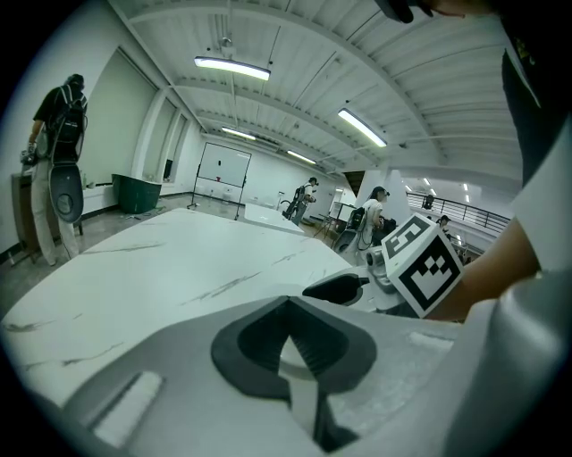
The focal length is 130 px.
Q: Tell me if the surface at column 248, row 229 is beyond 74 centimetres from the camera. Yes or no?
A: No.
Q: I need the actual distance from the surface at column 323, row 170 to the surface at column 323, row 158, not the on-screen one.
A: 48 centimetres.
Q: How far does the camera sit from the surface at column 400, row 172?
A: 354 centimetres.
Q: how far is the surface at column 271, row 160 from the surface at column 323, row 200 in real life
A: 246 centimetres.
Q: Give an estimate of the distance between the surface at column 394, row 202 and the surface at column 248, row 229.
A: 494 centimetres.
